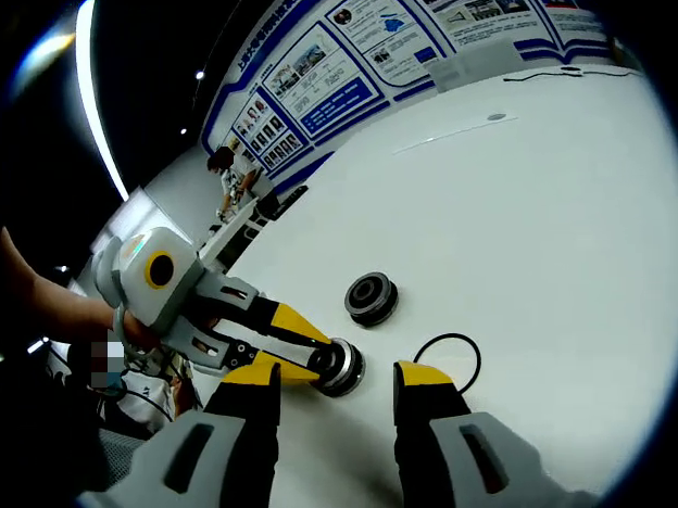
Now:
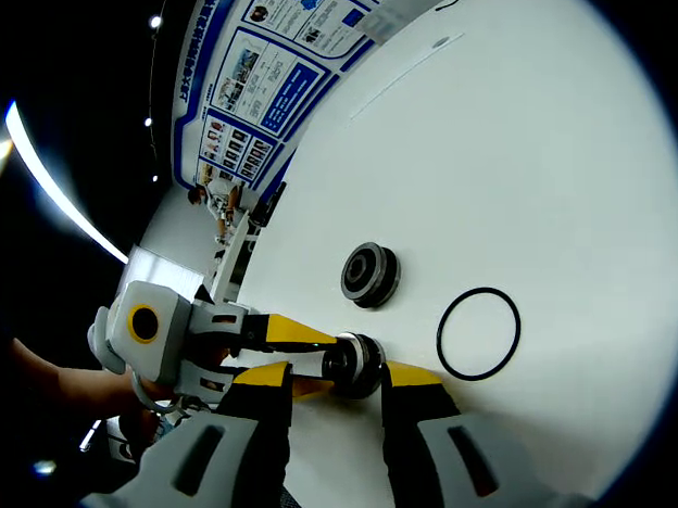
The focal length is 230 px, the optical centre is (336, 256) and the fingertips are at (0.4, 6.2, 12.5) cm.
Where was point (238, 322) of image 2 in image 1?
[247, 300]
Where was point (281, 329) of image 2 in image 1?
[287, 318]
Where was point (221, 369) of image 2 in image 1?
[216, 335]
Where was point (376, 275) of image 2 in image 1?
[379, 301]
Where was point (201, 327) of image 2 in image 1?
[208, 291]
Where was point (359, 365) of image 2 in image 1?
[344, 368]
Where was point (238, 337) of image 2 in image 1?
[243, 312]
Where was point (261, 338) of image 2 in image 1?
[266, 320]
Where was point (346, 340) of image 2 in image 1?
[338, 344]
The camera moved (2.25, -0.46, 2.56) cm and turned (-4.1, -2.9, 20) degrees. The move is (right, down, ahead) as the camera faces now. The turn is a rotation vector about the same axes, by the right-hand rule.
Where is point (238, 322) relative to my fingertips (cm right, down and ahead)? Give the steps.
Match in image 1: (247, 300)
Lens distortion: too large to triangulate
Depth by eye ≈ 14.9 cm
Right of the camera ≈ -7.0 cm
Down from the camera ≈ 4.8 cm
Offset = (right, down, depth) − fingertips = (-7.0, 4.8, 14.9) − (0.4, 6.2, 12.5) = (-7.4, -1.4, 2.4) cm
Would the fingertips close on that exact spot? no
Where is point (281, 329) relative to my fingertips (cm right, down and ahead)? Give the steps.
Match in image 1: (287, 318)
Lens distortion: small
With the camera's turn undone = (287, 318) rotated by (4.1, 2.9, -20) degrees = (320, 311)
Parallax in x = 320 − 281 = 39 px
Pixels from centre = 320 − 336 = -16 px
Depth = (focal length × move right − pixels from centre × move ahead) / parallax = (230 × 2.25 − (-16) × 2.56) / 39 = (517.5 − (-40.96)) / 39 = 558.46 / 39 = 14.3 cm
Right of the camera ≈ -3.6 cm
Down from the camera ≈ 4.8 cm
Offset = (right, down, depth) − fingertips = (-3.6, 4.8, 14.3) − (0.4, 6.2, 12.5) = (-4.0, -1.4, 1.8) cm
Would the fingertips close on that exact spot? no
